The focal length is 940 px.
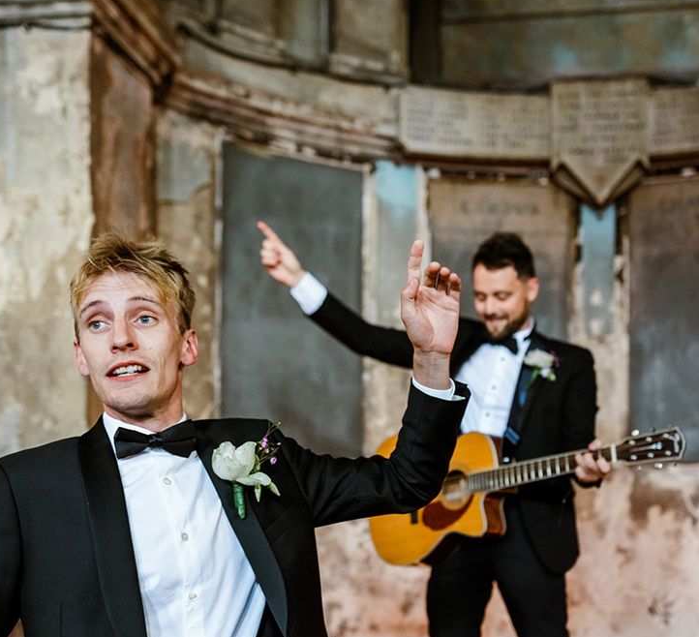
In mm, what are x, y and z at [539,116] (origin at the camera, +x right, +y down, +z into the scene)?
(1071, -1137, 5308)

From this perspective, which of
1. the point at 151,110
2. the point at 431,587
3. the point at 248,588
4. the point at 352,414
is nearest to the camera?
the point at 248,588

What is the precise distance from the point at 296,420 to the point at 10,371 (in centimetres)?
171

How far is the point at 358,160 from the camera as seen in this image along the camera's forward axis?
16.8ft

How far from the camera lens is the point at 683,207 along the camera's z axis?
16.8 feet

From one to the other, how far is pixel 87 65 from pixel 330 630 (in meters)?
2.87

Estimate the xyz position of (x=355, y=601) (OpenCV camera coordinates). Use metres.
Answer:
(0.03, 1.40, 4.67)

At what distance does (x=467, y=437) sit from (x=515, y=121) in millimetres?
2670

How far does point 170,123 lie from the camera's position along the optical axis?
172 inches

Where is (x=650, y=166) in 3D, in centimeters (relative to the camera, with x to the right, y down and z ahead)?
(165, -83, 517)

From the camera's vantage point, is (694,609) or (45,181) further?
(694,609)

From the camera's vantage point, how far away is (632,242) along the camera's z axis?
17.1 ft

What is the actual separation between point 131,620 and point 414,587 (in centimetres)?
338

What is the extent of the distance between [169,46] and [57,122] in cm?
86

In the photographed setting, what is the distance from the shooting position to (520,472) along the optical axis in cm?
294

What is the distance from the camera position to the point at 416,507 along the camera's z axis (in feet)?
6.24

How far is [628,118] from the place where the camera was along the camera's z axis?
521 cm

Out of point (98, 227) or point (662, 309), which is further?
point (662, 309)

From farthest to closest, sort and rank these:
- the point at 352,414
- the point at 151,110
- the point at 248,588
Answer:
1. the point at 352,414
2. the point at 151,110
3. the point at 248,588

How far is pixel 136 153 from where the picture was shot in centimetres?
393

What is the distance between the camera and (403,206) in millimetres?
5172

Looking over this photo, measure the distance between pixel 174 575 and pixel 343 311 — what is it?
1.81 meters

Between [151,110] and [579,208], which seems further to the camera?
[579,208]
